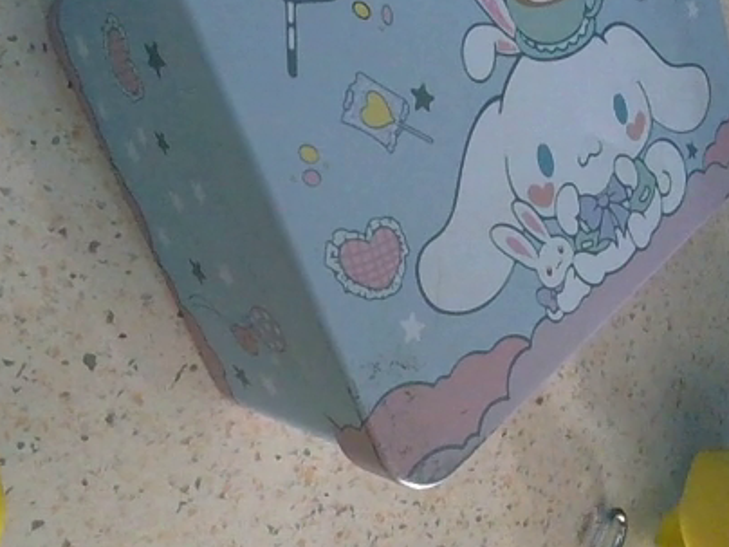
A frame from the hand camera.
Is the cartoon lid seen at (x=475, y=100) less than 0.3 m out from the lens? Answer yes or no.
Yes.
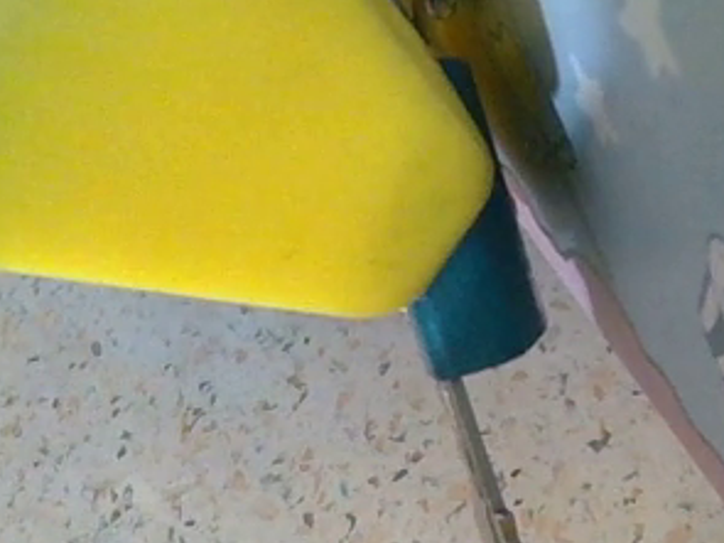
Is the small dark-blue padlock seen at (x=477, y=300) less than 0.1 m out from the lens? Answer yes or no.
Yes.
